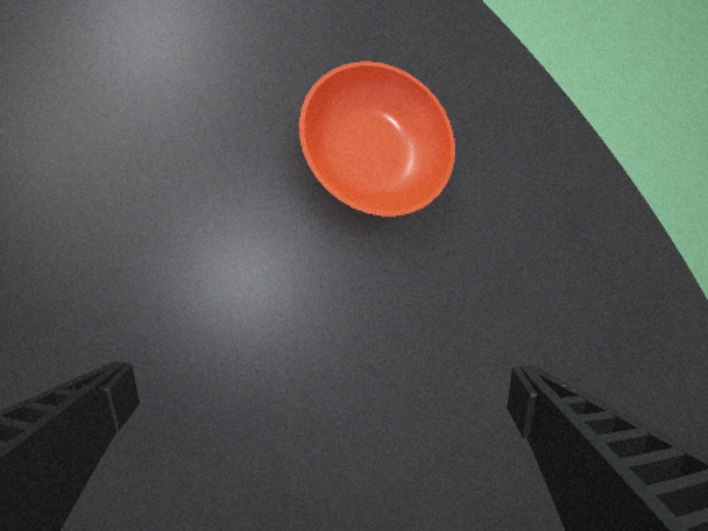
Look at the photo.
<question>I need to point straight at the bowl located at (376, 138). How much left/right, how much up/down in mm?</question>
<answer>23 right and 59 up</answer>
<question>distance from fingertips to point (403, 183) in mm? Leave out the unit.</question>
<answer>218</answer>
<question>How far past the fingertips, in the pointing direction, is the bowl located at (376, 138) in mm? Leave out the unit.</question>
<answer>221</answer>
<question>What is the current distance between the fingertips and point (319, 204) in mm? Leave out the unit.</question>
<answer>197</answer>
